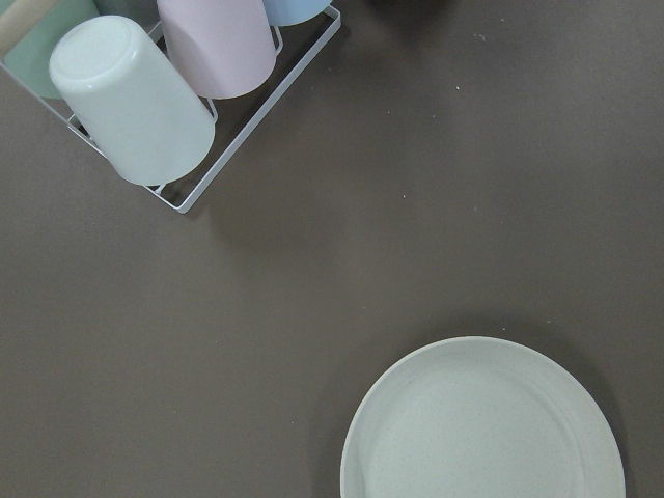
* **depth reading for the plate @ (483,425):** 36.7 cm
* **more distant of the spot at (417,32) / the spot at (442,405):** the spot at (417,32)
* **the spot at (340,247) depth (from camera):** 40.2 cm
